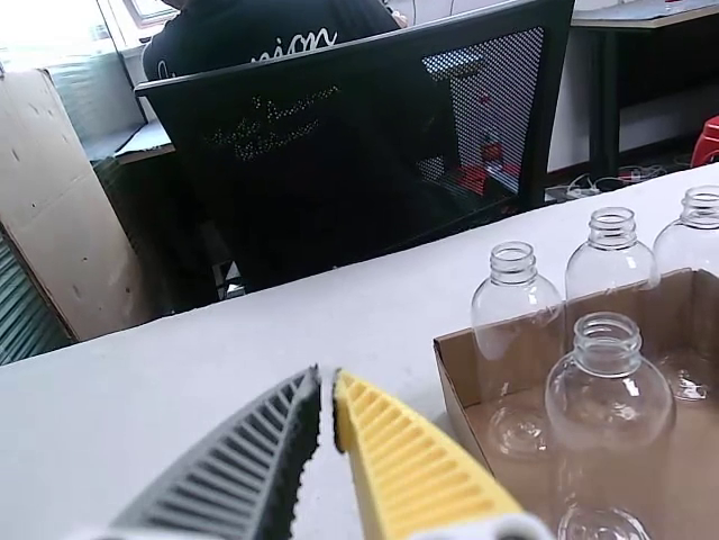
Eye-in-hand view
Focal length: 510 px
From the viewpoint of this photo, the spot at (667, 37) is 2167 mm away.
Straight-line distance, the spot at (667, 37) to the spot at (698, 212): 2442 mm.
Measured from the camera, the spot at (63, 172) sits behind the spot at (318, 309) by 1003 mm.
